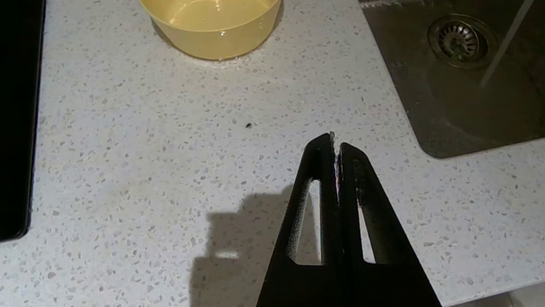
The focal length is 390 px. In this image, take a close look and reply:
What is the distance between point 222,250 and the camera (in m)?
0.260

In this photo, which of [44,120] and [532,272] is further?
[44,120]

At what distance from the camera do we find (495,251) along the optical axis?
0.256 m

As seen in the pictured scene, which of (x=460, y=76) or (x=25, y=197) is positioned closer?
(x=25, y=197)

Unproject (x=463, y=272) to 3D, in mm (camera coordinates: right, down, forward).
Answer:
(129, 80, 250)

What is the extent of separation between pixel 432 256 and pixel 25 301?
10.53 inches

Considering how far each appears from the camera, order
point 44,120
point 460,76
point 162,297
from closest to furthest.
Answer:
1. point 162,297
2. point 44,120
3. point 460,76

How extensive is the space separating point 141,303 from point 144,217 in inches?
2.23

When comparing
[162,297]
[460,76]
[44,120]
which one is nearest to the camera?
[162,297]

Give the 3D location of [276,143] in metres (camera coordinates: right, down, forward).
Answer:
(0.003, -0.007, 0.294)

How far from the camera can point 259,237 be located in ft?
0.864

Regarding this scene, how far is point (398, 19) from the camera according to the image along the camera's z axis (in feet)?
2.057

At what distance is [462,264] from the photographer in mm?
253

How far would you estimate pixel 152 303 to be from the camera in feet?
0.809

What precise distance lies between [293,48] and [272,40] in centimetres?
2.0

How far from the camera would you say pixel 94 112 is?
309 millimetres

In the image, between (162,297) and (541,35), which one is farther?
(541,35)

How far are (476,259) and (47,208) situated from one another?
0.982 ft

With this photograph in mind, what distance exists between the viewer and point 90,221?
10.68 inches

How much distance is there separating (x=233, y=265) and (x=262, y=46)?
0.185 m

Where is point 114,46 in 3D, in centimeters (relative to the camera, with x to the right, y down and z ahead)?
(-13.3, -9.0, 33.6)

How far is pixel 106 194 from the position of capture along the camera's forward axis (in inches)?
11.01

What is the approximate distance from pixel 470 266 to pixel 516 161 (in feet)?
0.312
